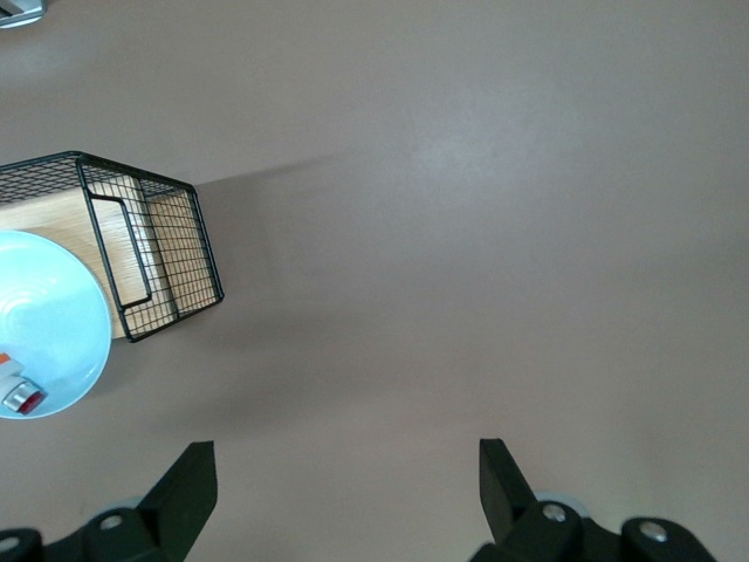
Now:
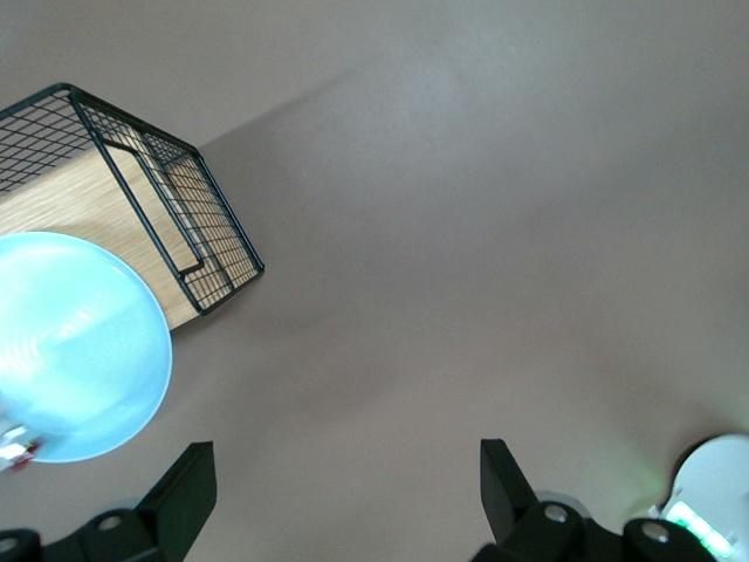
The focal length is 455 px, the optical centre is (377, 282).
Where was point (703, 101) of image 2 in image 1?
[633, 255]
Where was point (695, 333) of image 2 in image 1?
[585, 452]
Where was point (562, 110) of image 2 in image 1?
[508, 232]
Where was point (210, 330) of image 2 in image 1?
[164, 336]
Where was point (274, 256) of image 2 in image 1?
[235, 289]
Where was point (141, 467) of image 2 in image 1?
[75, 436]
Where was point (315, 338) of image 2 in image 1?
[250, 367]
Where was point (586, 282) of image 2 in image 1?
[497, 382]
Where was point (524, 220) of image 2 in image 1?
[454, 315]
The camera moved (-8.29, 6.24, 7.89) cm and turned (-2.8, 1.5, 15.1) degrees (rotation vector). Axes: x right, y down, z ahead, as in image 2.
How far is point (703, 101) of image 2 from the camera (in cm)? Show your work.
Match in image 1: (633, 255)
Lens distortion: small
With the camera's turn undone = (633, 255) rotated by (2.8, -1.5, -15.1) degrees = (601, 169)
Disparity in x = 601 - 703 = -102 px
Pixels from centre = 601 - 377 = 224 px
Depth = (focal length * move right - pixels from centre * move ahead) / disparity = (455 * (-8.29) - 224 * 7.89) / (-102) = (-3771.95 - 1767.36) / (-102) = -5539.31 / (-102) = 54.3 cm
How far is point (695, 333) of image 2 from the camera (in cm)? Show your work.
Match in image 1: (585, 452)
Lens distortion: small
With the camera's turn undone = (585, 452) rotated by (2.8, -1.5, -15.1) degrees = (601, 369)
Disparity in x = 601 - 695 = -94 px
Pixels from centre = 601 - 377 = 224 px
Depth = (focal length * move right - pixels from centre * move ahead) / disparity = (455 * (-8.29) - 224 * 7.89) / (-94) = (-3771.95 - 1767.36) / (-94) = -5539.31 / (-94) = 58.9 cm
